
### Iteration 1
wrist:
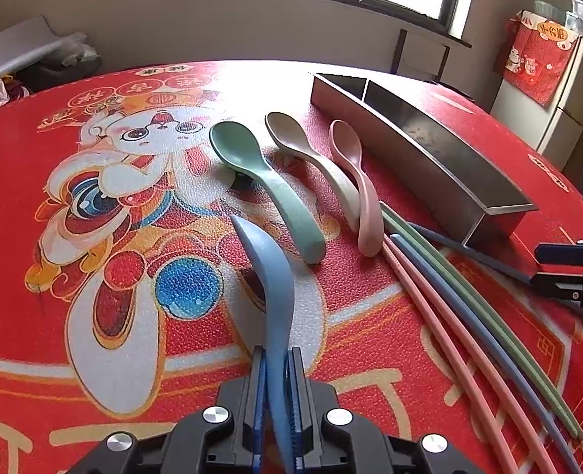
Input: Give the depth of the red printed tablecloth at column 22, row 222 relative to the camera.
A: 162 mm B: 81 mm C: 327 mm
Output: A
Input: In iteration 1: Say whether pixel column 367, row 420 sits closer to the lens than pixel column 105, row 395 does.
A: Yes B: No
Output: A

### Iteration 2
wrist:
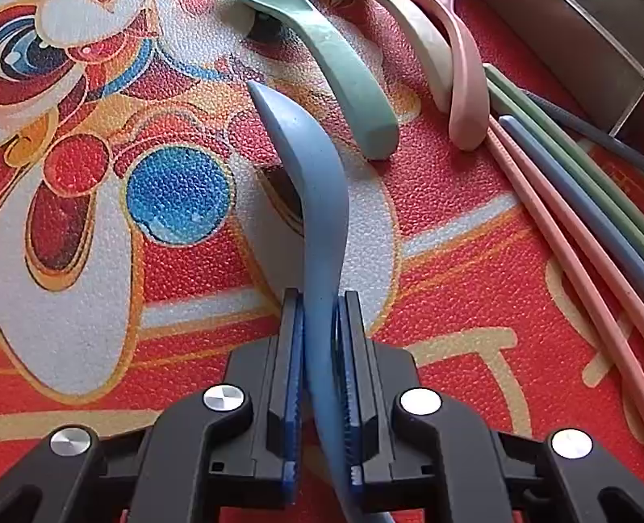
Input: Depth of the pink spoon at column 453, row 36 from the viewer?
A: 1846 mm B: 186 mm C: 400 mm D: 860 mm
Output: B
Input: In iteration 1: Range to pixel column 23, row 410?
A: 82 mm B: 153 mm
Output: A
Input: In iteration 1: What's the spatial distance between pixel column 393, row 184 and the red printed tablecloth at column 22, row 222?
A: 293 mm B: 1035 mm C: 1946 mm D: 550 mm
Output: A
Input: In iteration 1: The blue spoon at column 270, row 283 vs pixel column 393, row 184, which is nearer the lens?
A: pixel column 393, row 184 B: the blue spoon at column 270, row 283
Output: B
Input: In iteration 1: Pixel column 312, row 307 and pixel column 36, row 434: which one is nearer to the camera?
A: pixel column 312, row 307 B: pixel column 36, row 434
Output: B
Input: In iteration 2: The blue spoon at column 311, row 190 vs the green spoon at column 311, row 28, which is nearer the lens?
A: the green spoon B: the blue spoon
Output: B
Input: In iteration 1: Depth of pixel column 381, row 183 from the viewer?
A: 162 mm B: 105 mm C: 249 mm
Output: C
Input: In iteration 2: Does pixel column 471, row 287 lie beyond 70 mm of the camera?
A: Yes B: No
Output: A
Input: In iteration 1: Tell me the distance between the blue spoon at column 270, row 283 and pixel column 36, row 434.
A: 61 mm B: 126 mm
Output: B
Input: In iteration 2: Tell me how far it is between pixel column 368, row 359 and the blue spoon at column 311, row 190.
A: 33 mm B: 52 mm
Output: B
